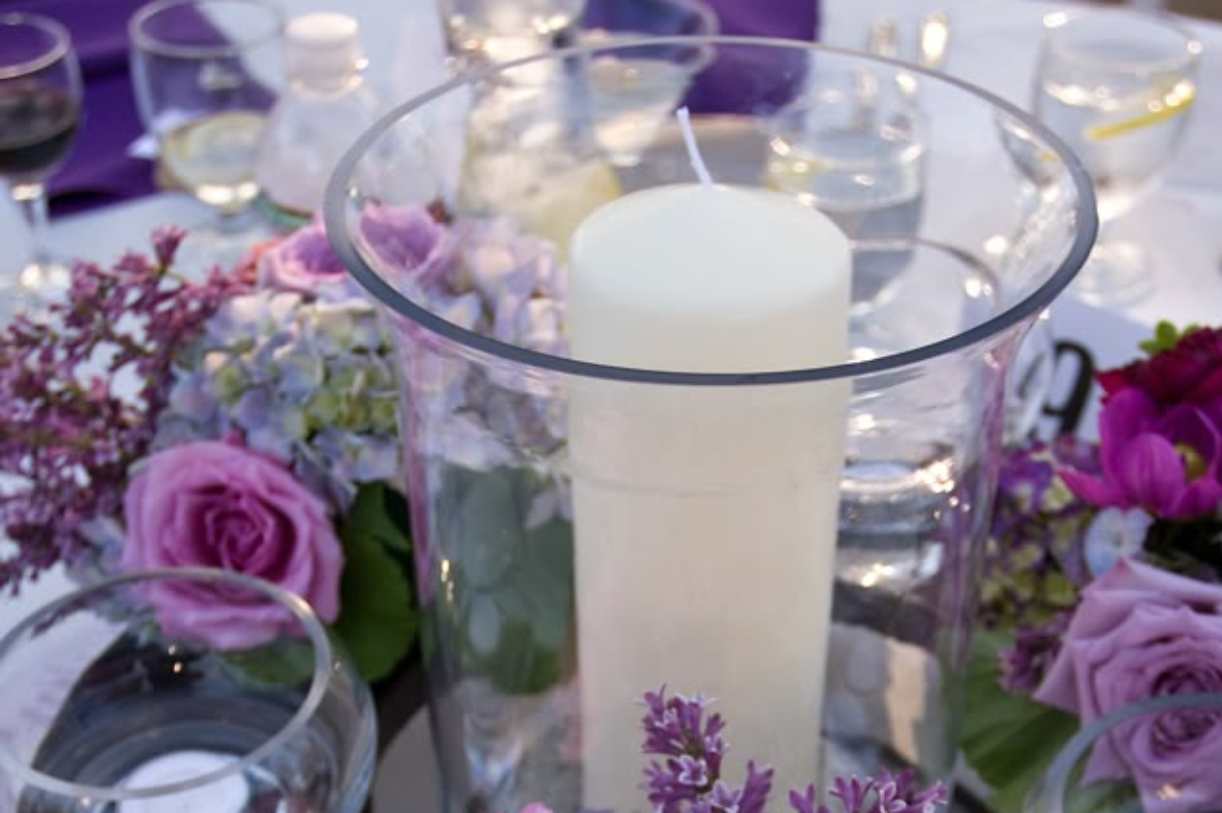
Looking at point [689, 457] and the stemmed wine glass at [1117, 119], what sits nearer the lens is point [689, 457].
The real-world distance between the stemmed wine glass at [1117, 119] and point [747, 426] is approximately 47.9 cm.
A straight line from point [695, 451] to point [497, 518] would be 8.1 cm long.
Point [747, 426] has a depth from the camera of 71.9 cm.
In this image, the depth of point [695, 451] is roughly 72.5 cm.
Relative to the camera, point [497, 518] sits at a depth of 77.9 cm.
